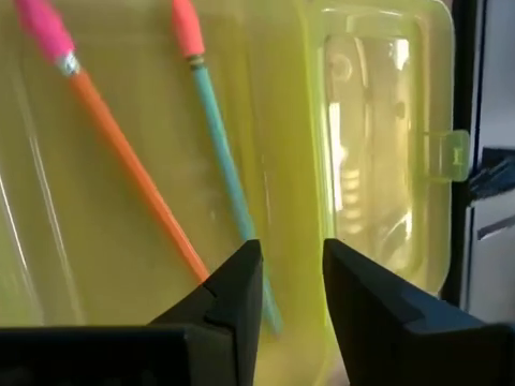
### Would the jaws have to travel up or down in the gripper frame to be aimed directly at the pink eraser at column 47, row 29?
up

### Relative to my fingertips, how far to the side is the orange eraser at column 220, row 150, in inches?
1.3 inches left

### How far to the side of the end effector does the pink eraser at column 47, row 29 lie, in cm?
8.9 centimeters left

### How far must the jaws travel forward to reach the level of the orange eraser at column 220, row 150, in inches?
3.2 inches

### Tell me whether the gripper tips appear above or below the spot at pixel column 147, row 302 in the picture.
above

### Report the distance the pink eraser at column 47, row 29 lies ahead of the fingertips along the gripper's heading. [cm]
4.0 centimeters

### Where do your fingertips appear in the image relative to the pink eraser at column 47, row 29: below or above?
below

